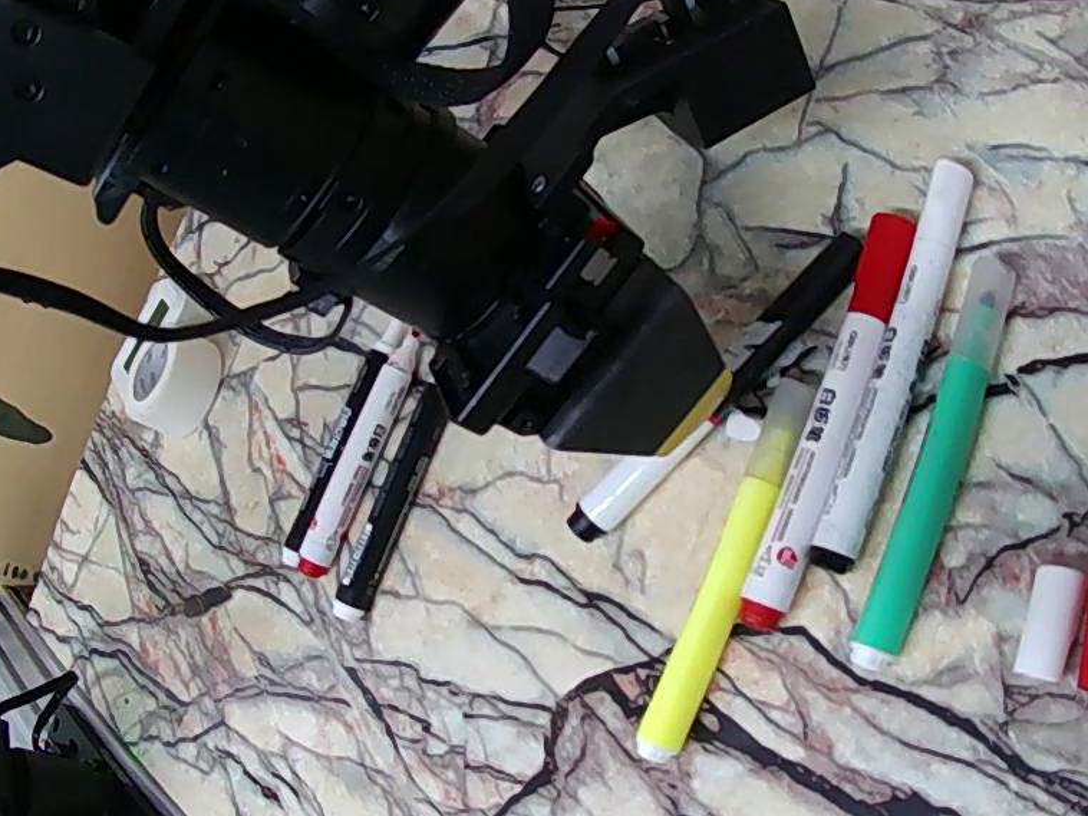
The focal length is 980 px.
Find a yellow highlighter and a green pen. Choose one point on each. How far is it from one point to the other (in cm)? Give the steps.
Yellow highlighter: pixel (696, 652), depth ≈ 29.9 cm
Green pen: pixel (952, 433), depth ≈ 27.2 cm
Offset across the image ≈ 10.2 cm
Depth offset = 29.9 − 27.2 = 2.7 cm
Straight-line distance = √(offset across the image² + depth offset²) = √(10.2² + 2.7²) = 10.6 cm
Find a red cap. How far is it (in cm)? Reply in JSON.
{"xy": [889, 233], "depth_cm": 30.8}
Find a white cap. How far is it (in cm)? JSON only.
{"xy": [1054, 606], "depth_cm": 23.1}
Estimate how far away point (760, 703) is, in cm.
29.1
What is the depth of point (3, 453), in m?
0.716
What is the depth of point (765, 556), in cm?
29.3
